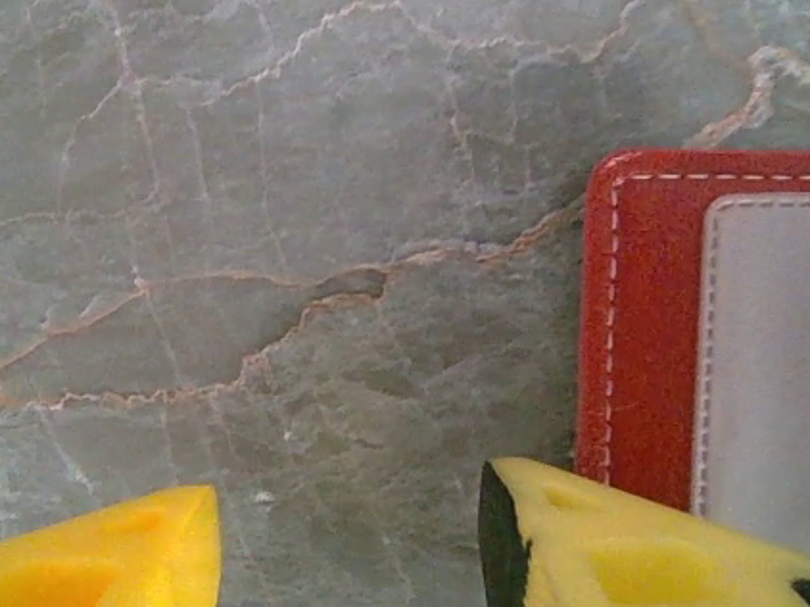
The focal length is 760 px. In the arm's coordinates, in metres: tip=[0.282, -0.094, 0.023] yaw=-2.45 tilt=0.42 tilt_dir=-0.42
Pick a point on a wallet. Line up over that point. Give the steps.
Wallet: pixel (772, 377)
Going straight down, the gripper lands at: (368, 455)
Offset right in the image ≈ 0.051 m
Offset up in the image ≈ 0.015 m
Image right, in the arm's axes = (cos(yaw), sin(yaw)) = (cos(-2.45), sin(-2.45)) = (-0.770, -0.638)
Image up, in the arm's axes = (-sin(yaw), cos(yaw)) = (0.638, -0.770)
Move = offset right * image right + offset up * image up = 0.051 * (-0.770, -0.638) + 0.015 * (0.638, -0.770) = (-0.030, -0.044) m
New position = tip + move = (0.282, -0.094) + (-0.030, -0.044) = (0.252, -0.138) m
Length of the move = sqrt((-0.030)^2 + (-0.044)^2) = 0.053 m
Lined up already (within 0.02 m)? 0.053 >= 0.02, so no
